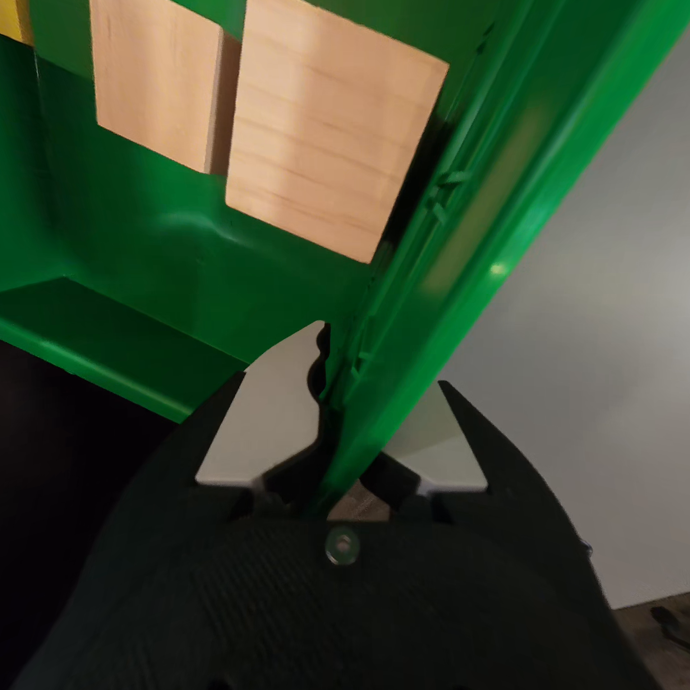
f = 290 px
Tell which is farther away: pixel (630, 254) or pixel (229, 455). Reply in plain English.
Depth comparison of pixel (630, 254) and pixel (229, 455): the farther is pixel (630, 254).
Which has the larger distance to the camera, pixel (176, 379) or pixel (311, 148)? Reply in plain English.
From the camera's viewpoint, the farther of pixel (176, 379) and pixel (311, 148) is pixel (176, 379).
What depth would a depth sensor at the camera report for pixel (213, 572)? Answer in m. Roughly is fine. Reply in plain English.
The depth of pixel (213, 572) is 0.05 meters.
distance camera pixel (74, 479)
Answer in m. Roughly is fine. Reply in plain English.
Looking through the camera, pixel (74, 479) is about 0.29 meters away.
